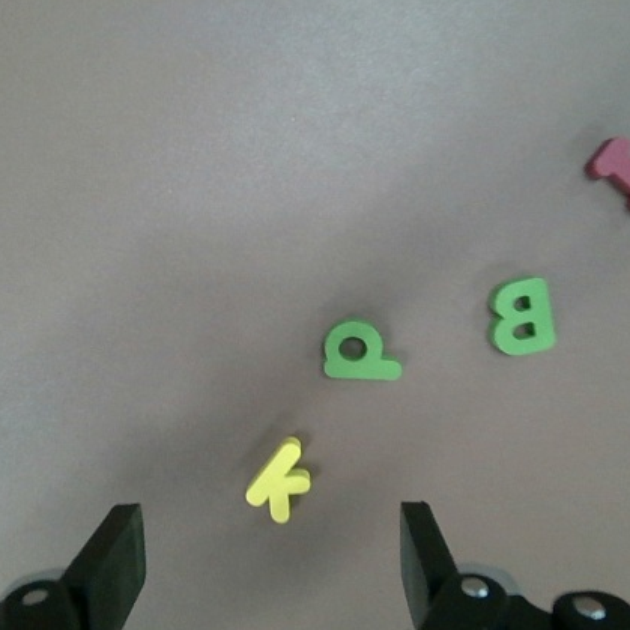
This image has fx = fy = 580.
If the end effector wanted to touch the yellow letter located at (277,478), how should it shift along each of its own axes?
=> left 0.1 inches, down 0.9 inches and forward 3.2 inches
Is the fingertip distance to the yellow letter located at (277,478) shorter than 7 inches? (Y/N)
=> Y
